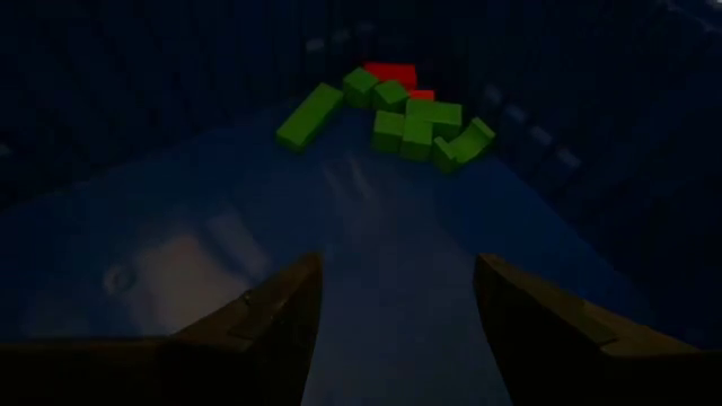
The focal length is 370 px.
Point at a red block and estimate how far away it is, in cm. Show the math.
Location: (399, 72)
Edges: (374, 75), (417, 78)
Apparent size = sqrt((417 - 374)^2 + (78 - 75)^2) = 43 px
True size ≈ 5.1 cm
Distance from the camera = focal length * true size / apparent size = 370 * 5.1 / 43 = 43.9 cm
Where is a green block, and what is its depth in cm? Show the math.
Location: (297, 133)
Edges: (299, 107), (321, 127)
Apparent size = sqrt((321 - 299)^2 + (127 - 107)^2) = 30 px
True size ≈ 3.3 cm
Distance from the camera = focal length * true size / apparent size = 370 * 3.3 / 30 = 40.7 cm
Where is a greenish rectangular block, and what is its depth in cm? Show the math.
Location: (387, 139)
Edges: (386, 152), (390, 113)
Apparent size = sqrt((390 - 386)^2 + (152 - 113)^2) = 39 px
True size ≈ 4.0 cm
Distance from the camera = focal length * true size / apparent size = 370 * 4.0 / 39 = 37.9 cm
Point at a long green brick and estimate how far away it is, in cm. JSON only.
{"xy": [437, 112], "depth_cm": 39.0}
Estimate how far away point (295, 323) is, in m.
0.078
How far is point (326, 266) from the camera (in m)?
0.322
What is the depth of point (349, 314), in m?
0.302
